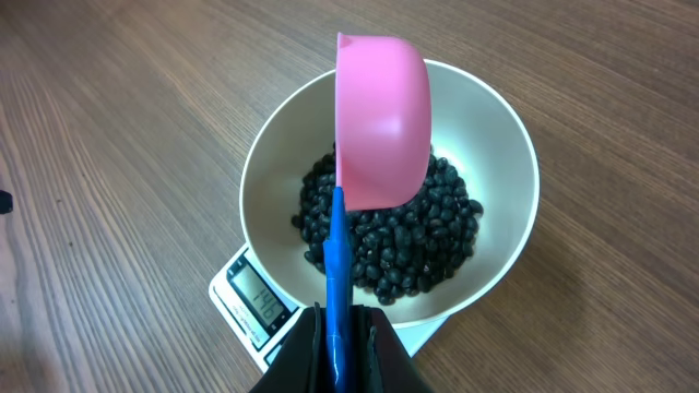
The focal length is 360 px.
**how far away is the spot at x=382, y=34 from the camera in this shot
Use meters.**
0.377

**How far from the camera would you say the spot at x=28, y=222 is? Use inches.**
15.3

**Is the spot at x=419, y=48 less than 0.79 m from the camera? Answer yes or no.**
Yes

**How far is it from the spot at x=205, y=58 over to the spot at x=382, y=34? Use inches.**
8.4

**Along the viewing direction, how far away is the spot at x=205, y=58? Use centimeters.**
42.6

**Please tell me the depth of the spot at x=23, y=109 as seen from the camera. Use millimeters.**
468

